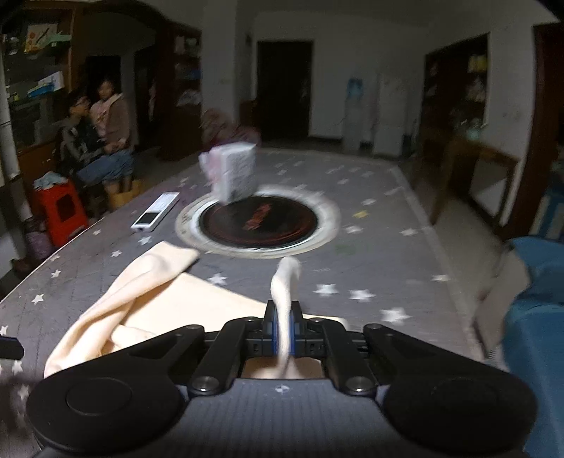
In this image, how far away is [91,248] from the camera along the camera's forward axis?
38.7 cm

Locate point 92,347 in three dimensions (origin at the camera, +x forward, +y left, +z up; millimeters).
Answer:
(201, 196, -106)

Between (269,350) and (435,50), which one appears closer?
(269,350)

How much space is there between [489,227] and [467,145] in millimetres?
934

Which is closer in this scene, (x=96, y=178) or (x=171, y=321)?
(x=171, y=321)

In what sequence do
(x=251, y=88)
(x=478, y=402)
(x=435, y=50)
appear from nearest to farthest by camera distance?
(x=478, y=402) → (x=435, y=50) → (x=251, y=88)

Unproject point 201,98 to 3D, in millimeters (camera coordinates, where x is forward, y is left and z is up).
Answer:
(3628, 1300, 2347)

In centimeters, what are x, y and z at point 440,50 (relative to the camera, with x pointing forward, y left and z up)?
(269.9, -248.9, 304.5)

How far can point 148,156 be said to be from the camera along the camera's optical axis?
11.593ft

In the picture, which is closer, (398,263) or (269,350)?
(269,350)

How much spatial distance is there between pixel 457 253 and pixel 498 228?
747 millimetres

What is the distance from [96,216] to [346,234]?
2174 mm

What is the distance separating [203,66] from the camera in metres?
3.340

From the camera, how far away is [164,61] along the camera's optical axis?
9.021 ft

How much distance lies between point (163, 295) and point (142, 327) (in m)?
0.053

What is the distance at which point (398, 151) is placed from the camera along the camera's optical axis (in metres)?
3.943

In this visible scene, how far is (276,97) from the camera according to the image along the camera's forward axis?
13.849 feet

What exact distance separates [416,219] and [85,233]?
705 mm

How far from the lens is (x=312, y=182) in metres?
0.679

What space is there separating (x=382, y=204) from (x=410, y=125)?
4314 mm

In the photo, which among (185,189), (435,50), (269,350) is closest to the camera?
(269,350)

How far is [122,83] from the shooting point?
326.6 centimetres

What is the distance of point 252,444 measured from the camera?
1.50 inches
